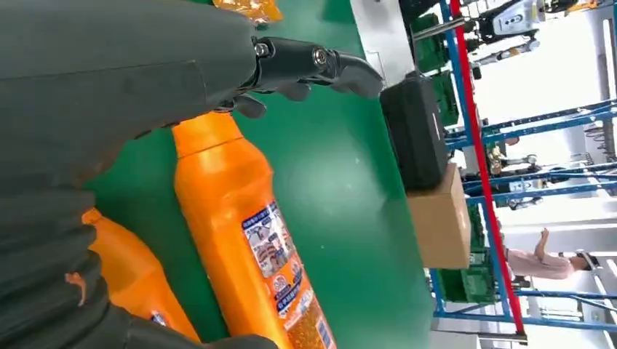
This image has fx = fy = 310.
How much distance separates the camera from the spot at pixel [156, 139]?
It's about 25 centimetres away.

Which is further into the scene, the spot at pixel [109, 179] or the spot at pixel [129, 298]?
The spot at pixel [109, 179] is farther.

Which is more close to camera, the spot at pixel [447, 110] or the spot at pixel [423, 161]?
Looks like the spot at pixel [423, 161].

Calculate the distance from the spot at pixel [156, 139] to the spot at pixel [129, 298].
13 centimetres

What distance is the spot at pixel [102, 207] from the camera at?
That's 20 centimetres.

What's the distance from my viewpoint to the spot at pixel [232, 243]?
Depth: 23 centimetres.

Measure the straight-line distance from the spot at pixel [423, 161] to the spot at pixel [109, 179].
About 65 centimetres.

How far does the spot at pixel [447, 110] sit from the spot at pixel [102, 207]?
Close to 239 centimetres.

